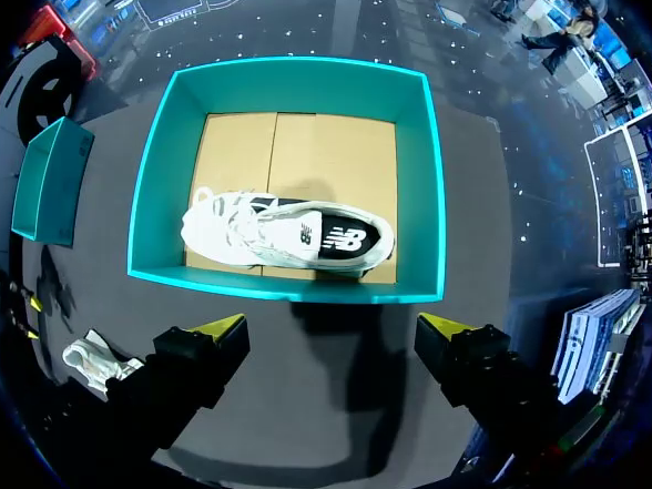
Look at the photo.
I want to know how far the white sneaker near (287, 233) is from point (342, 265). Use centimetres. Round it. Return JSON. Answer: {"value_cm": 7}
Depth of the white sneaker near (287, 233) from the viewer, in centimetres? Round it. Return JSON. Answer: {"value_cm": 26}
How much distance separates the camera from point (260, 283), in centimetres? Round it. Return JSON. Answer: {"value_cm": 27}
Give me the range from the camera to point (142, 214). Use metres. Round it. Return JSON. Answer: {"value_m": 0.23}
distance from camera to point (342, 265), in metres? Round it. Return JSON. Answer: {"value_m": 0.26}
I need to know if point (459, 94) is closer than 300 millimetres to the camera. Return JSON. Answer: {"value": false}
